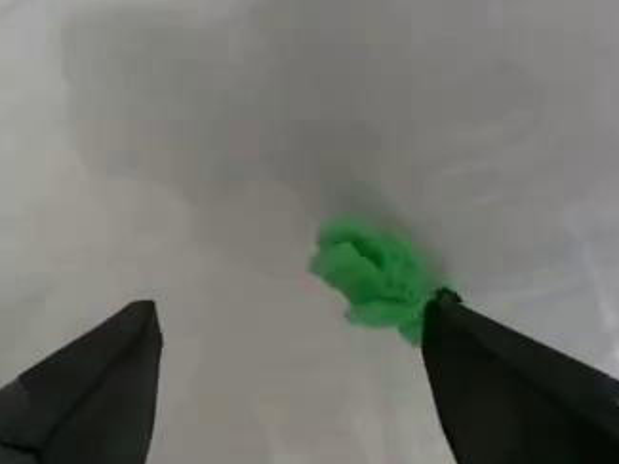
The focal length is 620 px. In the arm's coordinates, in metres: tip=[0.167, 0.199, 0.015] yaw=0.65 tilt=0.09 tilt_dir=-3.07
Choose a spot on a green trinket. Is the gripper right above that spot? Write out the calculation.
Green trinket: at (400, 305)
Spot straight below the gripper: (290, 295)
Error right in the image ~ 0.022 m
Error up in the image ~ -0.001 m
Image right, in the arm's axes = (cos(yaw), sin(yaw)) = (cos(0.65), sin(0.65)) = (0.796, 0.605)
Image up, in the arm's axes = (-sin(yaw), cos(yaw)) = (-0.605, 0.796)
Move = error right * image right + error up * image up = 0.022 * (0.796, 0.605) + (-0.001) * (-0.605, 0.796) = (0.018, 0.013) m
New position = tip + move = (0.167, 0.199) + (0.018, 0.013) = (0.185, 0.212) m
Distance to move = sqrt(0.018**2 + 0.013**2) = 0.022 m
Lined up (within 0.02 m)? 0.022 >= 0.02, so no
